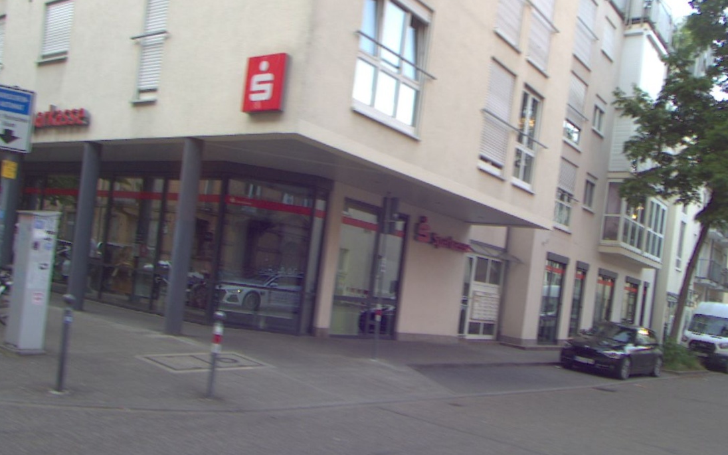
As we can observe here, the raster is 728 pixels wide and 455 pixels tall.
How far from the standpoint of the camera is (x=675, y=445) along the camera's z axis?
7681 millimetres

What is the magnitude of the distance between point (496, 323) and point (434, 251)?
16.6ft

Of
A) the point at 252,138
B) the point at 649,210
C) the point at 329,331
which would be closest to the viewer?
the point at 252,138

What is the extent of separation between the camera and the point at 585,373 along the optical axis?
52.7 ft

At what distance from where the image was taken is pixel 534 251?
20.2m

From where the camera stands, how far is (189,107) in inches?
447

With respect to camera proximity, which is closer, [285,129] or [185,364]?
[185,364]

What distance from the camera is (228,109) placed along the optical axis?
35.2 feet

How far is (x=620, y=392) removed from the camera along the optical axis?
13190 mm

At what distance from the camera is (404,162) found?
11.6 metres

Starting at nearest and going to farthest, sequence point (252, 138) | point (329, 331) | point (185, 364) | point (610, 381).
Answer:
point (185, 364), point (252, 138), point (329, 331), point (610, 381)

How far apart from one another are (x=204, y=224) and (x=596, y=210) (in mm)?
15735

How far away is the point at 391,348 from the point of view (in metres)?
13.8

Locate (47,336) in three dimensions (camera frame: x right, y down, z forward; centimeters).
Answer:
(-450, 152, 970)

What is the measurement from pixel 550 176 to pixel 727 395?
6763 mm

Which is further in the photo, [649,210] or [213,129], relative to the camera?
[649,210]

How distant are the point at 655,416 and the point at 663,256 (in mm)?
23232

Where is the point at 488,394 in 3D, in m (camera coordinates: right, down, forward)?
(2.08, 2.68, 10.57)

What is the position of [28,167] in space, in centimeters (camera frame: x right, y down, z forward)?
(-889, -150, 1855)

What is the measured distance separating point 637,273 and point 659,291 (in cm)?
323

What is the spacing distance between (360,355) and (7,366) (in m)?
6.02

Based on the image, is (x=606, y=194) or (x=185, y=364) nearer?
(x=185, y=364)

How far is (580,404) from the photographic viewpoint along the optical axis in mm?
10521
